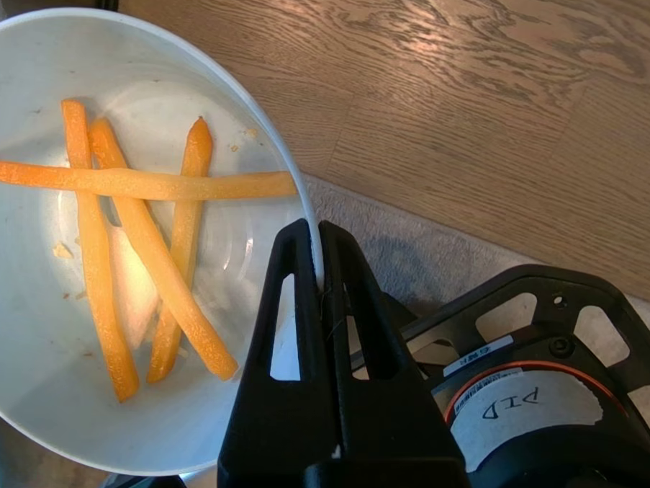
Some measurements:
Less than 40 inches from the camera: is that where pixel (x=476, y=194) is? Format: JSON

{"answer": true}

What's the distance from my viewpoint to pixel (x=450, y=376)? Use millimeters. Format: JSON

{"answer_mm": 266}

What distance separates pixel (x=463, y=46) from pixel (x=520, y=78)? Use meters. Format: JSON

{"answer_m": 0.094}

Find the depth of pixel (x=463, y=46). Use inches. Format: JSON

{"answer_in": 27.4}

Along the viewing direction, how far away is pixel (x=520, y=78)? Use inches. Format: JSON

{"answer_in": 27.7}

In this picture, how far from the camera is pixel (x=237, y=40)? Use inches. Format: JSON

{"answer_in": 28.1}

